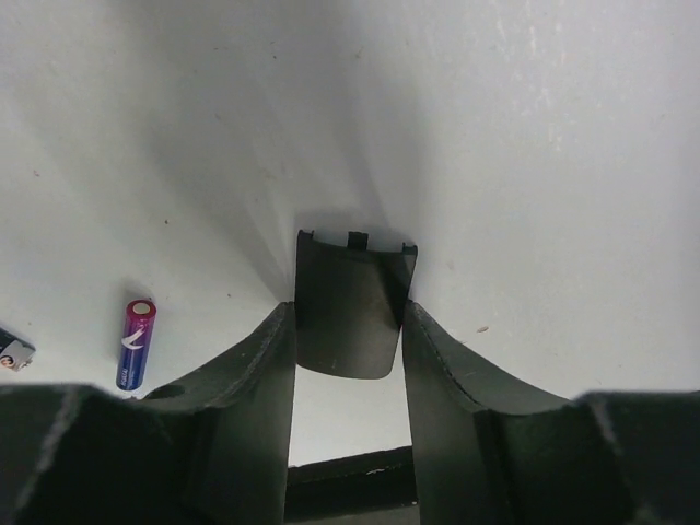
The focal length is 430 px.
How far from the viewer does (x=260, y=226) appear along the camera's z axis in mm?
140

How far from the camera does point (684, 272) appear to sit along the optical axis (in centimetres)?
14.0

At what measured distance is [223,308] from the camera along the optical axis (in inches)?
6.28

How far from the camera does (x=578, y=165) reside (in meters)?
0.126

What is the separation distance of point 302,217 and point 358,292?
3.0 centimetres

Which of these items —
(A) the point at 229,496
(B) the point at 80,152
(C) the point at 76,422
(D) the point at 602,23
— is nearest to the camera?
(C) the point at 76,422

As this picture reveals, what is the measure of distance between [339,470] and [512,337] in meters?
0.114

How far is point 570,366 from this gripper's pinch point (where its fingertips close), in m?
0.088

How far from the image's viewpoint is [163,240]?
14.6 centimetres

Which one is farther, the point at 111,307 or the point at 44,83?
the point at 111,307

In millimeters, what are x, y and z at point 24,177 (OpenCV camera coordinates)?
(-107, -28, 137)

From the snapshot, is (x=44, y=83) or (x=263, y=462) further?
(x=44, y=83)

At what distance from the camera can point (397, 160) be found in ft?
0.422

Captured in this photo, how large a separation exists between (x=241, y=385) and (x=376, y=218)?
0.244 ft

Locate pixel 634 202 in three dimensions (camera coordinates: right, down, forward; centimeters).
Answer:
(8.6, -1.9, 13.0)

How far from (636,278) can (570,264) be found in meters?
0.023

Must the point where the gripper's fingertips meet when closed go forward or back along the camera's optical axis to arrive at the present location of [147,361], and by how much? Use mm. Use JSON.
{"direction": "forward", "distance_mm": 24}

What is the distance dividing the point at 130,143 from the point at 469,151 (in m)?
0.103

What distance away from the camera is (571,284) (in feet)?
0.481

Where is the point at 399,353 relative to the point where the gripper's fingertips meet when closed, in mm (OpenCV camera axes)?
(19, 17, 16)

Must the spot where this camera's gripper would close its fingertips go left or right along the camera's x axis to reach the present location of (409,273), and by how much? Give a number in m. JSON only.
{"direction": "right", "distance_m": 0.019}

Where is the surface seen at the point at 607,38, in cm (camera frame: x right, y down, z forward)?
(6.5, -5.9, 10.9)

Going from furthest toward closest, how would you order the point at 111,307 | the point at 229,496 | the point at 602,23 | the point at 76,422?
the point at 111,307 → the point at 602,23 → the point at 229,496 → the point at 76,422

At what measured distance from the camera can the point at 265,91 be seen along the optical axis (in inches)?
4.70

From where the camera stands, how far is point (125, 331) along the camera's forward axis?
0.514 feet

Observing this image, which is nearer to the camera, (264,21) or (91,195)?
(264,21)

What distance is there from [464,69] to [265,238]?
79 millimetres
